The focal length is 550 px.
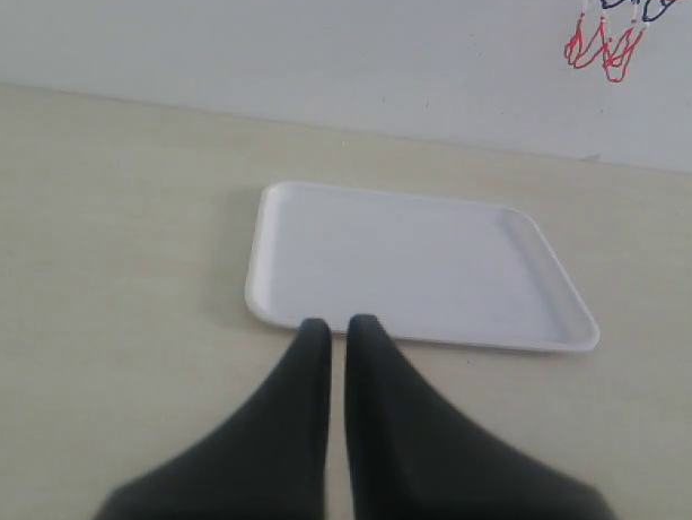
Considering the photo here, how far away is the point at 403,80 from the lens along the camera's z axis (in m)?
0.64

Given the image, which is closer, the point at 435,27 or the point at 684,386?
the point at 684,386

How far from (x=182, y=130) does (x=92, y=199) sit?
0.557ft

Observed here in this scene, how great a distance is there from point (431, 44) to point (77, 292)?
45.0cm

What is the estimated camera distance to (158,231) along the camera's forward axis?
0.45 m

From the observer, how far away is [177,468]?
63 millimetres

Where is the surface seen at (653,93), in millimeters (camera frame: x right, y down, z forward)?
(359, -195, 653)

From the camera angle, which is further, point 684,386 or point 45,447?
point 684,386

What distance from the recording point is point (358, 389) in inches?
3.72

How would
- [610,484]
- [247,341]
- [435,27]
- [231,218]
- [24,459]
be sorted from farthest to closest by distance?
[435,27], [231,218], [247,341], [610,484], [24,459]

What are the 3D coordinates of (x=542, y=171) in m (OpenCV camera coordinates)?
(0.234, -0.106, 0.664)

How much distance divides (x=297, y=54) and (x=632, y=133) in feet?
1.38

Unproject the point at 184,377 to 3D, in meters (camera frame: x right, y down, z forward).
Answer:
(-0.097, 0.070, 0.338)

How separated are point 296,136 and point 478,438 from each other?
605mm

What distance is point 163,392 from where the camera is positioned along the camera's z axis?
1.071 ft

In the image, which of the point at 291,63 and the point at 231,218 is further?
the point at 291,63

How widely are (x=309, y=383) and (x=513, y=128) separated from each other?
656mm

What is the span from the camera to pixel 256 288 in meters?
0.41

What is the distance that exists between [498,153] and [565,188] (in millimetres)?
96

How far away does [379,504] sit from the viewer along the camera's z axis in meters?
0.07

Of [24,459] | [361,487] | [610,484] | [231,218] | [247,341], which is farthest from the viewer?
[231,218]

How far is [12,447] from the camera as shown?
28.7 cm

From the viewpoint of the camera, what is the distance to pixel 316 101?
0.66 meters
